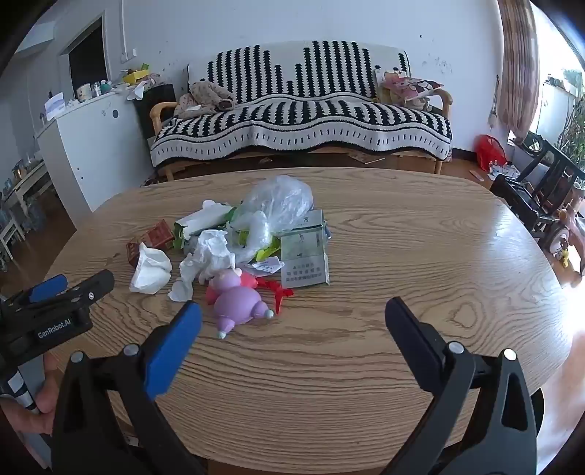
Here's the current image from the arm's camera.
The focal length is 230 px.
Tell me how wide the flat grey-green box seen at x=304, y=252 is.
56 mm
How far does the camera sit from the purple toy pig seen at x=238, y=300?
220 mm
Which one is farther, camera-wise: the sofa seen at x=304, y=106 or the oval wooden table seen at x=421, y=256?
the sofa
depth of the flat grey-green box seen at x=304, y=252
270 mm
